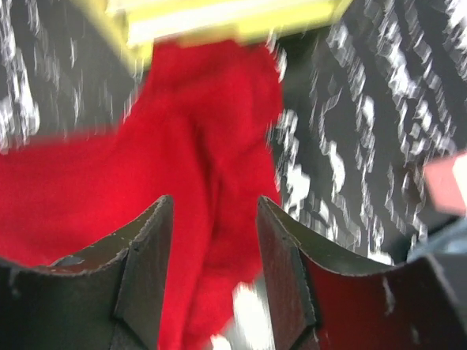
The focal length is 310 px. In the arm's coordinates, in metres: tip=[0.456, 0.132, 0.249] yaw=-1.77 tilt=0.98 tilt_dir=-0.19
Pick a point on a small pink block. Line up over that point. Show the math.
Small pink block: pixel (445, 172)
Going straight down, the gripper lands at: (221, 200)
Error right in the image: about 0.254 m
Error up in the image: about 0.028 m
Image right, in the arm's axes = (cos(yaw), sin(yaw)) = (cos(-1.77), sin(-1.77)) = (-0.198, -0.980)
Image up, in the arm's axes = (-sin(yaw), cos(yaw)) = (0.980, -0.198)
Move = error right * image right + error up * image up = 0.254 * (-0.198, -0.980) + 0.028 * (0.980, -0.198) = (-0.023, -0.254) m
New position = tip + move = (0.456, 0.132) + (-0.023, -0.254) = (0.433, -0.122) m
Length of the move = sqrt((-0.023)^2 + (-0.254)^2) = 0.255 m
Lined up before moving (within 0.02 m)? 0.255 >= 0.02, so no
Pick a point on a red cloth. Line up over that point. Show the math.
Red cloth: pixel (39, 203)
Going straight down, the gripper lands at: (221, 200)
Error right in the image: about -0.224 m
Error up in the image: about -0.001 m
Image right, in the arm's axes = (cos(yaw), sin(yaw)) = (cos(-1.77), sin(-1.77)) = (-0.198, -0.980)
Image up, in the arm's axes = (-sin(yaw), cos(yaw)) = (0.980, -0.198)
Move = error right * image right + error up * image up = -0.224 * (-0.198, -0.980) + (-0.001) * (0.980, -0.198) = (0.043, 0.220) m
New position = tip + move = (0.456, 0.132) + (0.043, 0.220) = (0.499, 0.352) m
Length of the move = sqrt(0.043^2 + 0.220^2) = 0.224 m
Lined up before moving (within 0.02 m)? 0.224 >= 0.02, so no
